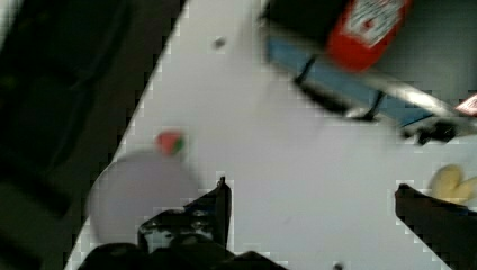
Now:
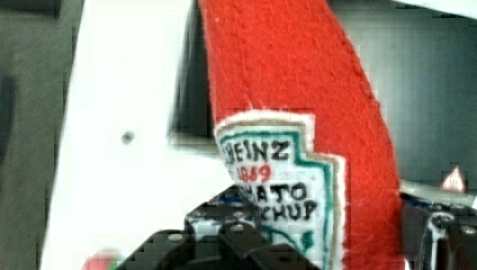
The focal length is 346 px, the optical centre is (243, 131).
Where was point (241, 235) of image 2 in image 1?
on the gripper
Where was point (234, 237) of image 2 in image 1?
on the gripper
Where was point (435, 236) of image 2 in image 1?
moved
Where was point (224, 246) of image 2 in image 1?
on the gripper
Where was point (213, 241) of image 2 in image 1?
on the gripper
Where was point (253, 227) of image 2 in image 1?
on the gripper
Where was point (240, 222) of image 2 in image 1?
on the gripper
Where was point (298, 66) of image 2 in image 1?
out of view
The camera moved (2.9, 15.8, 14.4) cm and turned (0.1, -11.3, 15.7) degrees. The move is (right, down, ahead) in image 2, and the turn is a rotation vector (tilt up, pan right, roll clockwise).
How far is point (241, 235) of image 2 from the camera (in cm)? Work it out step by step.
Same point in image 1: it moves with the camera, so can't triangulate
Depth by eye: about 10.5 cm
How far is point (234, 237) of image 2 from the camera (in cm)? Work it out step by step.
Same point in image 1: it moves with the camera, so can't triangulate
Depth by eye: about 10.4 cm
